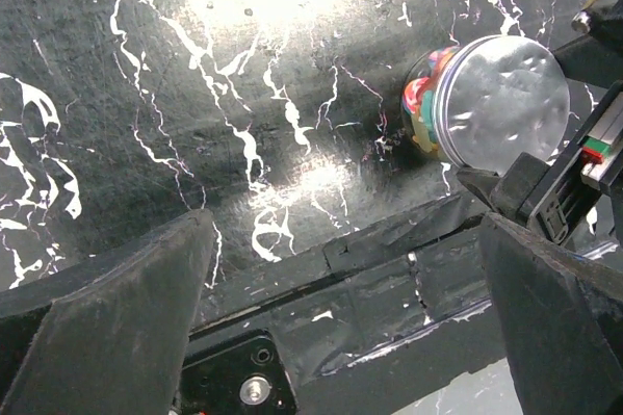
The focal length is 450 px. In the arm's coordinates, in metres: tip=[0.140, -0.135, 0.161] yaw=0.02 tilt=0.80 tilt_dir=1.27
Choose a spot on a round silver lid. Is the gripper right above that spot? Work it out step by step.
Round silver lid: at (500, 103)
Where the gripper would land: (274, 168)
Error right in the image ≈ 0.119 m
Error up in the image ≈ 0.042 m
Image right, in the arm's axes = (cos(yaw), sin(yaw)) = (cos(0.02), sin(0.02)) = (1.000, 0.020)
Image up, in the arm's axes = (-sin(yaw), cos(yaw)) = (-0.020, 1.000)
Move = error right × image right + error up × image up = 0.119 × (1.000, 0.020) + 0.042 × (-0.020, 1.000) = (0.118, 0.044) m
New position = tip + move = (0.140, -0.135) + (0.118, 0.044) = (0.258, -0.091) m
Length of the move = √(0.118² + 0.044²) = 0.126 m
Lined up (within 0.02 m)? 0.126 ≥ 0.02, so no
